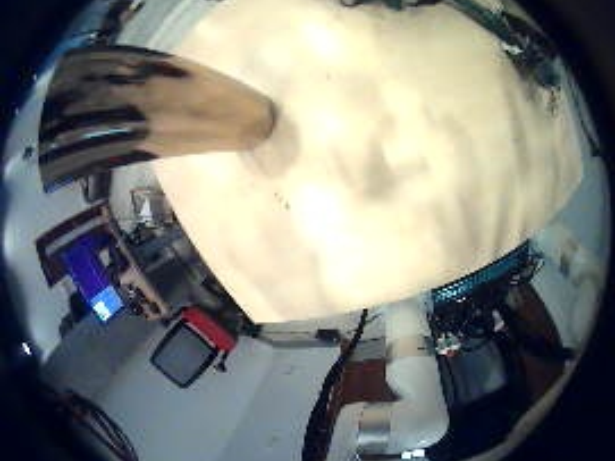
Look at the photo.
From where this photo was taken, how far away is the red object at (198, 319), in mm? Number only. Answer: 1012
